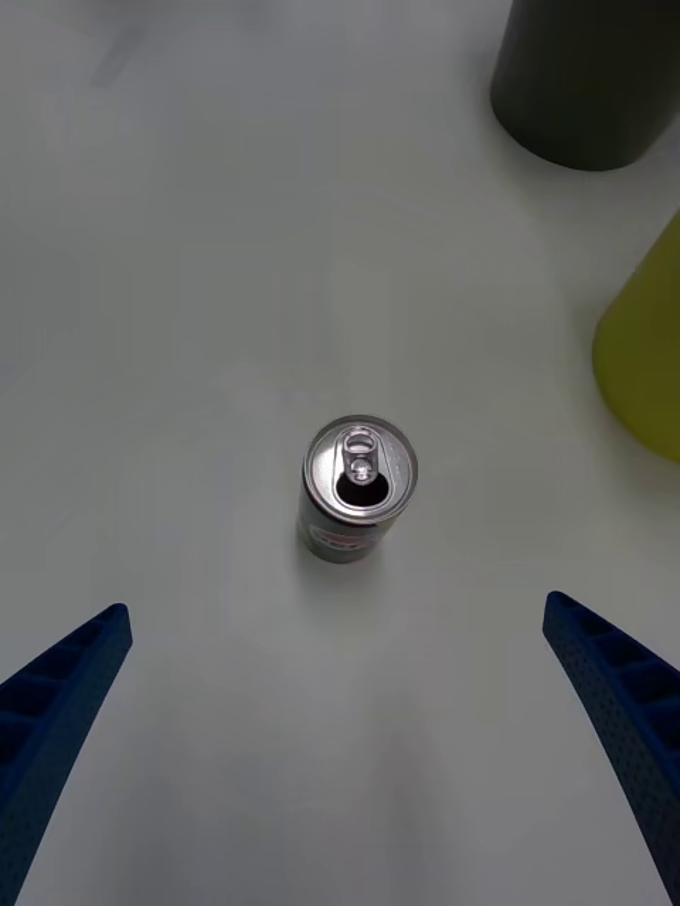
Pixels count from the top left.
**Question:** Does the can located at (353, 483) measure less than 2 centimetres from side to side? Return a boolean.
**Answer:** False

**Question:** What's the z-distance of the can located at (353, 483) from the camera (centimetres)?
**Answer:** Around 24.1 centimetres.

